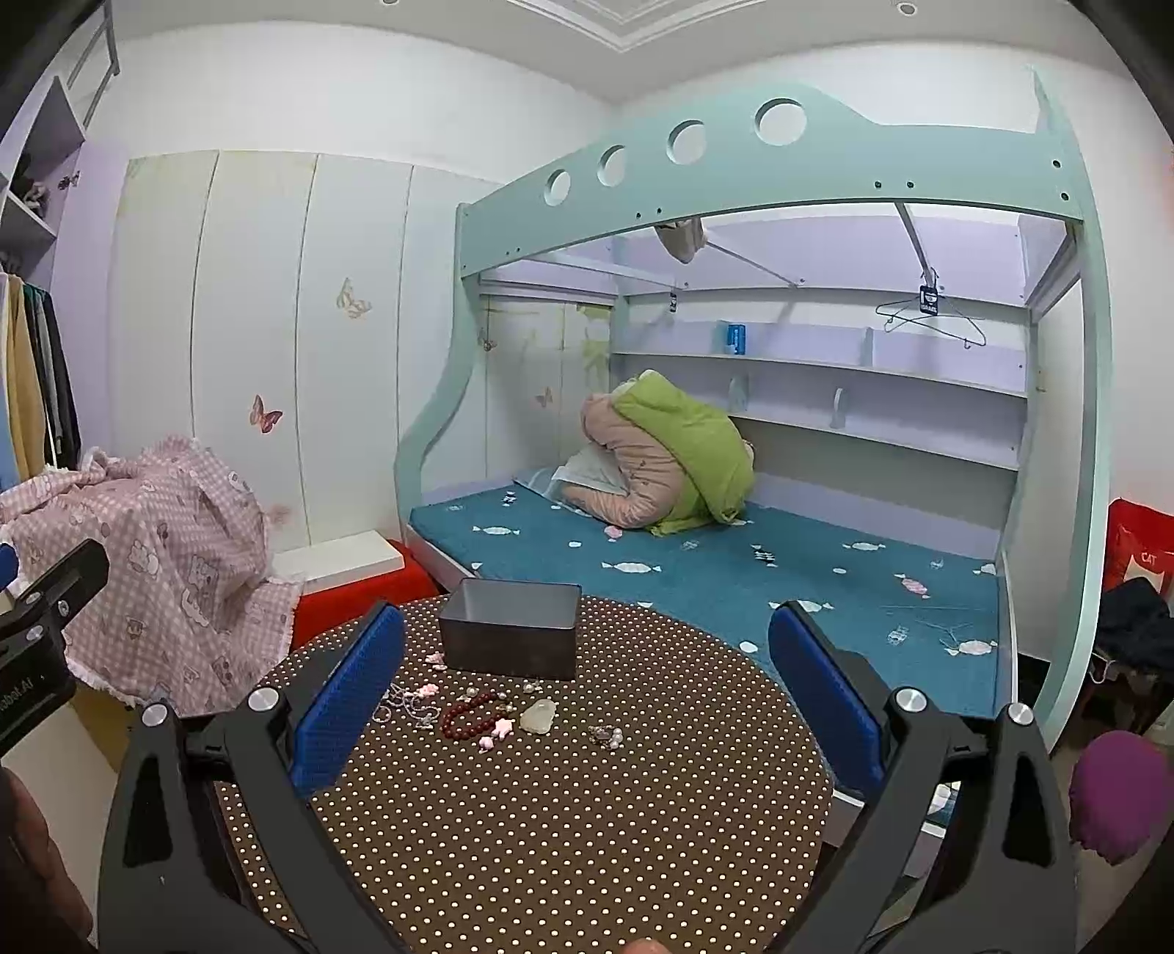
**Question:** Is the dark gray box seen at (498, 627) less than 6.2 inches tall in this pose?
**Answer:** Yep.

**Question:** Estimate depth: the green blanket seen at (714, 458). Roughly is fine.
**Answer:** 61 inches.

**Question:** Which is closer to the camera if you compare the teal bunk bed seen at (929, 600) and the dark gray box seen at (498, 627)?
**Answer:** The dark gray box.

